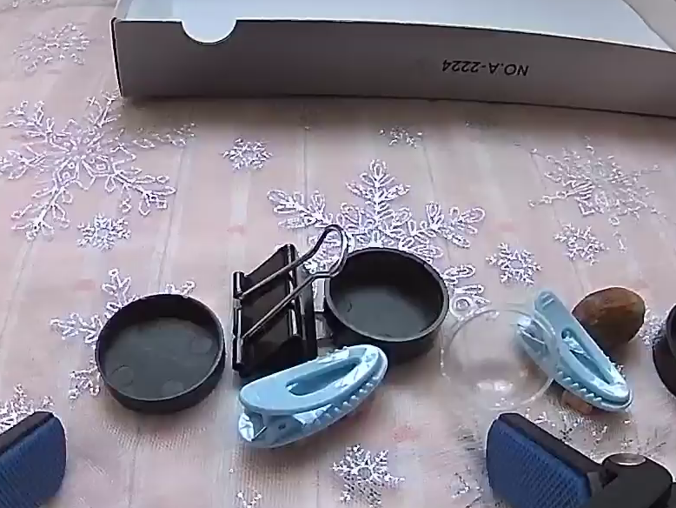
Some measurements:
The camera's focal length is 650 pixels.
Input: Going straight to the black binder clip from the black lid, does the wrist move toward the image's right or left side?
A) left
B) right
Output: B) right
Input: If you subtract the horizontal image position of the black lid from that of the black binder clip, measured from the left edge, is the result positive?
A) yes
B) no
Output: A) yes
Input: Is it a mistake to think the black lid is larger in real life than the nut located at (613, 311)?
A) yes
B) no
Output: B) no
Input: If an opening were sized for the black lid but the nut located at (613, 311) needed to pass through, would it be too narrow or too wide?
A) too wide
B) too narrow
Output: A) too wide
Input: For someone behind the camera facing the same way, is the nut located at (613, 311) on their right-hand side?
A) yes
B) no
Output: A) yes
